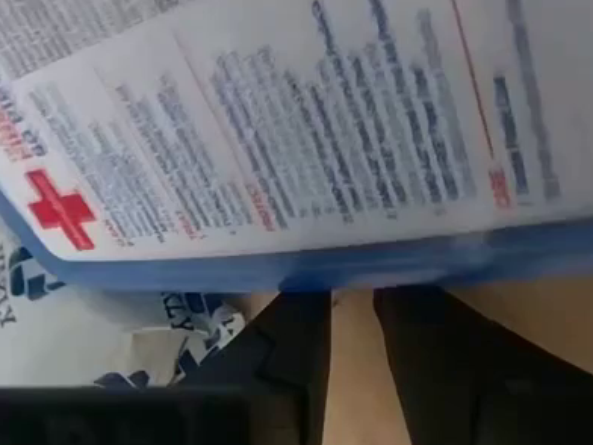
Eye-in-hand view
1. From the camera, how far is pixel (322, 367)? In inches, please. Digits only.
3.3
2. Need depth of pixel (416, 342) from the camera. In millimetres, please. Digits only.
83
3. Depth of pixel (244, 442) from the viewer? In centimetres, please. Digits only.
3.5
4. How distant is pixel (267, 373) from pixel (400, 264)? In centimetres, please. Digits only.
3.3
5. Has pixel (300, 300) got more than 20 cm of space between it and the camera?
Nope
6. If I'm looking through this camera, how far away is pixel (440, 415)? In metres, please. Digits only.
0.075
